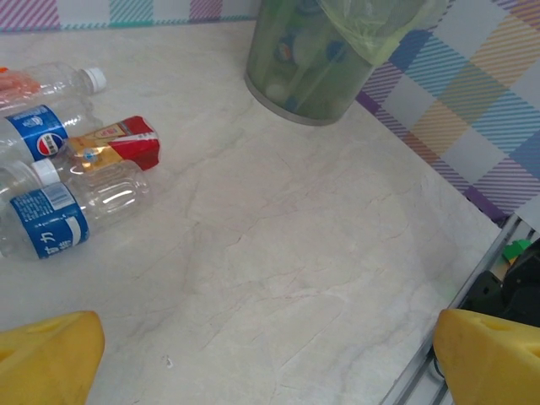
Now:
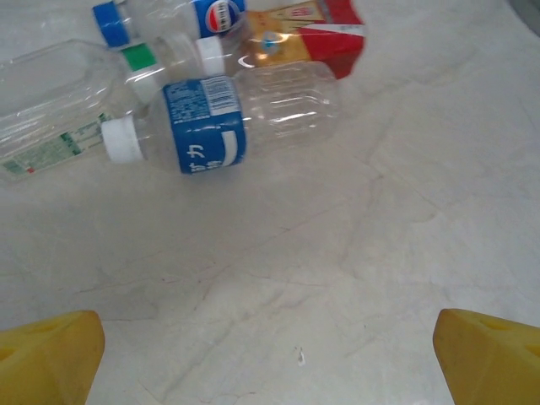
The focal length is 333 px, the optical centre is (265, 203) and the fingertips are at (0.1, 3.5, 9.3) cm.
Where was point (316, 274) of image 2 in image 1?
[167, 301]
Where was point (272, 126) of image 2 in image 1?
[103, 207]
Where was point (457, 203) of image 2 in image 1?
[254, 226]
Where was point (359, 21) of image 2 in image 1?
[151, 130]
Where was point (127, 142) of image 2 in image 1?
out of view
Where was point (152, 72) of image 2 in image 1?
out of view
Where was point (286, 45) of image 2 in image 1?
[102, 154]
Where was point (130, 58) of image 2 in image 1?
out of view
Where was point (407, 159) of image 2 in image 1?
[213, 207]
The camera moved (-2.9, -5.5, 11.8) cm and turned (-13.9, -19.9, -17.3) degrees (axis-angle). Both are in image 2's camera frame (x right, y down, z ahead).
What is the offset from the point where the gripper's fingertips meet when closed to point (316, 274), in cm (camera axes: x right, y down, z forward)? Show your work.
Same point in image 1: (167, 301)
Lens distortion: small
Without the rotation = (167, 301) rotated by (13.9, 19.9, 17.3) degrees = (275, 202)
Shift in y = 202 - 274 = -72 px
Pixels from centre = 202 - 203 = -1 px
Depth = (focal length * move down - pixels from centre * move ahead) / shift = (333 * (-5.5) - (-1) * 11.8) / (-72) = (-1831.5 - (-11.8)) / (-72) = -1819.7 / (-72) = 25.3 cm
Right of the camera = (x - centre x) * depth / focal length = (316 - 265) * 25.3 / 333 = 3.9 cm
Down from the camera = (y - centre y) * depth / focal length = (274 - 203) * 25.3 / 333 = 5.4 cm
Offset = (right, down, depth) - fingertips = (3.9, 5.4, 25.3) - (0.1, 3.5, 9.3) = (3.8, 1.9, 16.0) cm
Is that point where the fingertips would close? no
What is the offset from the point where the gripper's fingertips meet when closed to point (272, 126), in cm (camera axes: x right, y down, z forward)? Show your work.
Same point in image 1: (103, 207)
Lens distortion: small, but the point shifts too little to triangulate reliably
Depth ~ 22.1 cm
Right of the camera = (x - centre x) * depth / focal length = (272 - 265) * 22.1 / 333 = 0.5 cm
Down from the camera = (y - centre y) * depth / focal length = (126 - 203) * 22.1 / 333 = -5.1 cm
Offset = (right, down, depth) - fingertips = (0.5, -5.1, 22.1) - (0.1, 3.5, 9.3) = (0.4, -8.6, 12.8) cm
Is that point where the fingertips would close? no
